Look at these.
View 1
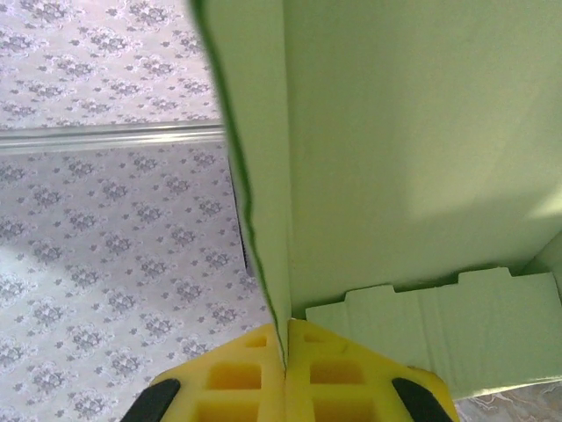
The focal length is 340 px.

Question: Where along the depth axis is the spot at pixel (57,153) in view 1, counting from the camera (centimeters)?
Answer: roughly 72.7 centimeters

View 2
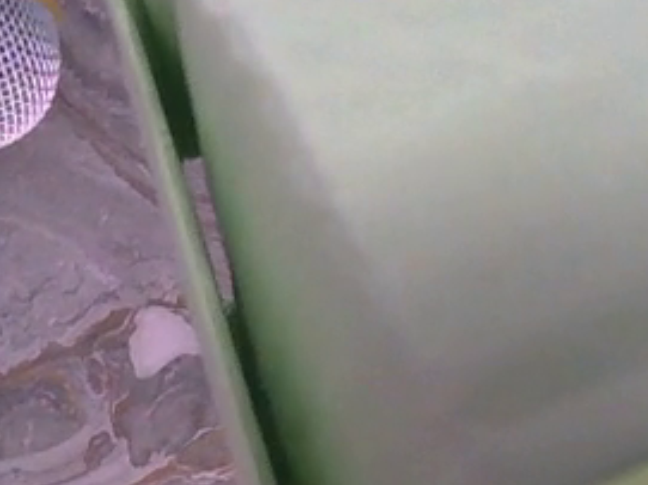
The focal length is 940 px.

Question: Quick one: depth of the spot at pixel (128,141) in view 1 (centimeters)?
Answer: roughly 75.9 centimeters

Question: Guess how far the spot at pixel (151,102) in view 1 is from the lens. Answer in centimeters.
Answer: roughly 68.4 centimeters

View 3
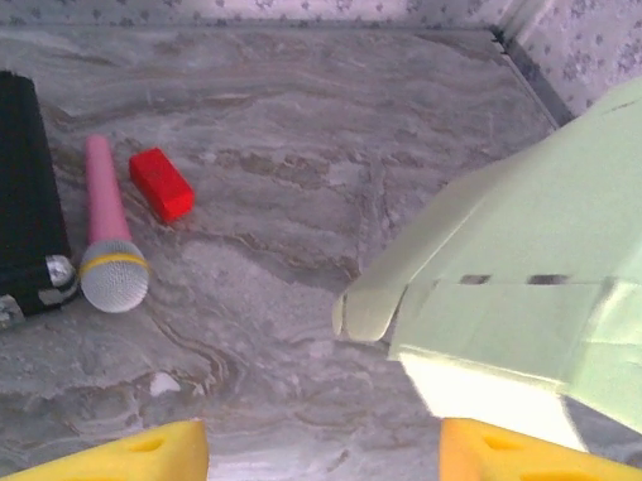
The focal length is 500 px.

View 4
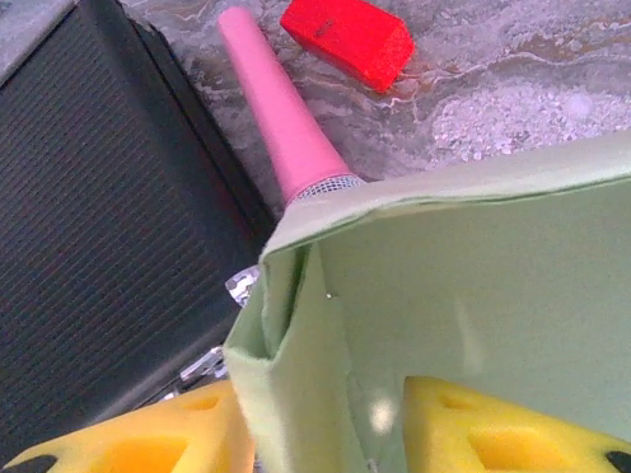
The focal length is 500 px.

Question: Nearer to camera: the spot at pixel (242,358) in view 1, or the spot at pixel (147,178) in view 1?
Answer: the spot at pixel (242,358) in view 1

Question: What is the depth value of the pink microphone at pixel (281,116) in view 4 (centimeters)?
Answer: roughly 24.5 centimeters

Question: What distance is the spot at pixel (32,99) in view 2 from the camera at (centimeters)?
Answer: roughly 22.4 centimeters

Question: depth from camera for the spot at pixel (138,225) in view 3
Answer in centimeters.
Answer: roughly 44.2 centimeters

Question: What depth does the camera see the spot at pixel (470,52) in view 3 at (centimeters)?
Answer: roughly 75.0 centimeters

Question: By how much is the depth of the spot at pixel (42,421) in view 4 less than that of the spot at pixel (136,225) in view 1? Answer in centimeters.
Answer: 48.1 centimeters

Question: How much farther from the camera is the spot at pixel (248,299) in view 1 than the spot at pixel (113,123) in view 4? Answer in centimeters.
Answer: 48.4 centimeters

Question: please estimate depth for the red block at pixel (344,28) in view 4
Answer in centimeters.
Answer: roughly 23.6 centimeters

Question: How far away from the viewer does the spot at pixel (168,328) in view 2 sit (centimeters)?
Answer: roughly 25.4 centimeters

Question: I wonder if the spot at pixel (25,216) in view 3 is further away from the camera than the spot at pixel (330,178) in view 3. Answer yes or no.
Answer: no

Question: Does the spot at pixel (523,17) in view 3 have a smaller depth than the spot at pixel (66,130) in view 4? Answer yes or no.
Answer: no

